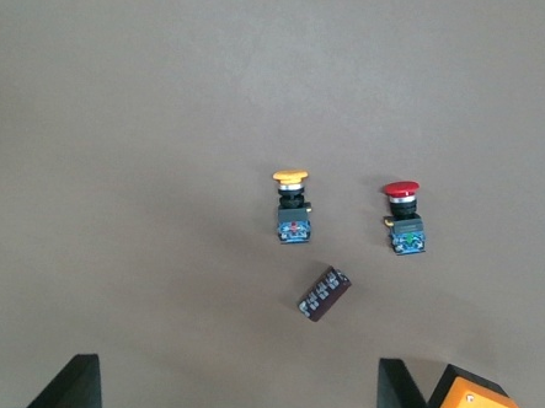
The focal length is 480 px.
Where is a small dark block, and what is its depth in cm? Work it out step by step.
Position in the image: (325, 291)
Edges: (304, 315), (342, 273)
Span in pixels = √((342 − 304)² + (315 − 273)²) = 57 px
Real span ≈ 6.5 cm
Depth = focal length × real span / span in pixels = 480 × 6.5 / 57 = 54.7 cm
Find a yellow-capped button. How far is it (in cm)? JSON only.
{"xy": [292, 203], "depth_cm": 53.2}
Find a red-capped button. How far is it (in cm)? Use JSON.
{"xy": [404, 208], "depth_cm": 52.7}
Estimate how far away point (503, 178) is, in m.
0.54
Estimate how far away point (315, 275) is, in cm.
56.7
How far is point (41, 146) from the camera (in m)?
0.56
